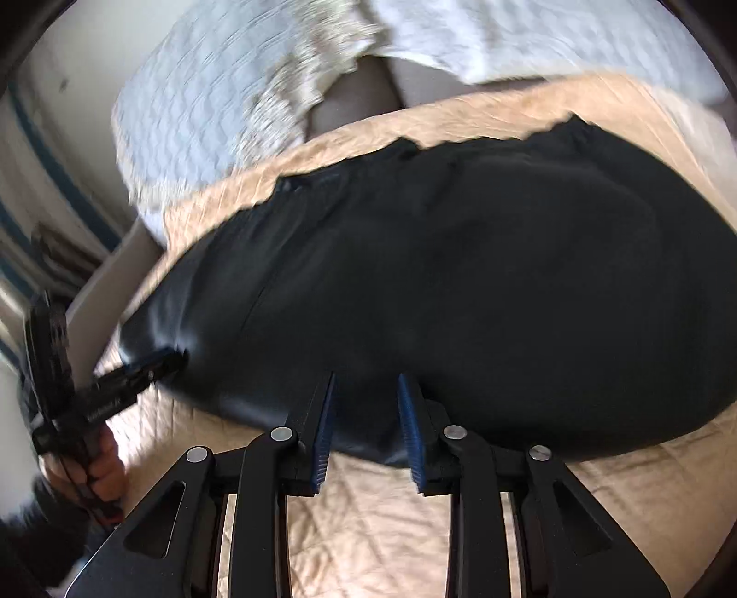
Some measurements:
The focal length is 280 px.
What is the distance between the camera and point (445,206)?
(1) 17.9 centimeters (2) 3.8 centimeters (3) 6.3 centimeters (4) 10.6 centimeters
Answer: 1
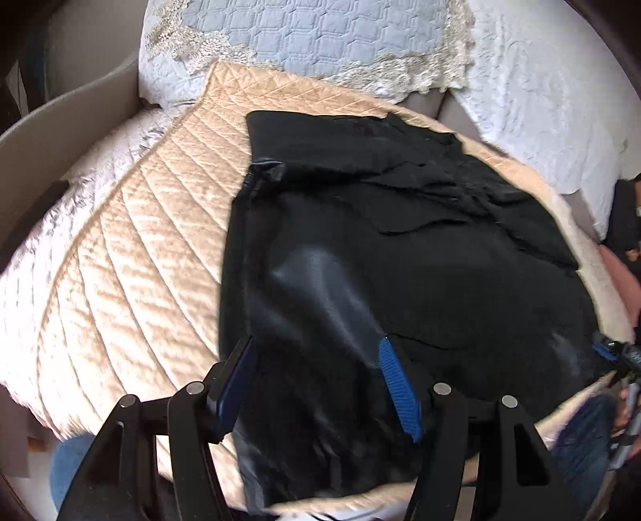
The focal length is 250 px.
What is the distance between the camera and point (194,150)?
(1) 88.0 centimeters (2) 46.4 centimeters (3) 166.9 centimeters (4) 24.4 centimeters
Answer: 4
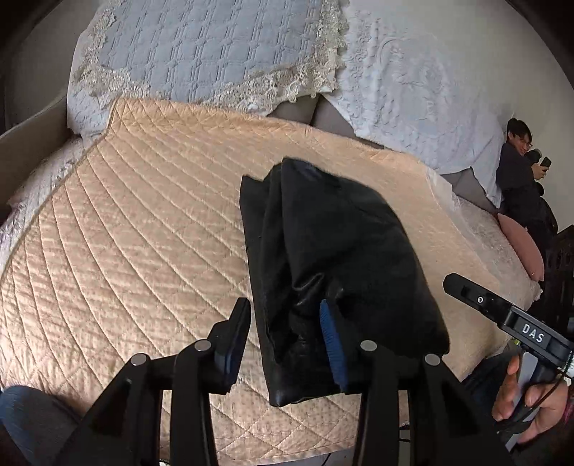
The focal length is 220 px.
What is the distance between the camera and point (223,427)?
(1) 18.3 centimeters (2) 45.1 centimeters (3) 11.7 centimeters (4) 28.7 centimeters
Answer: 3
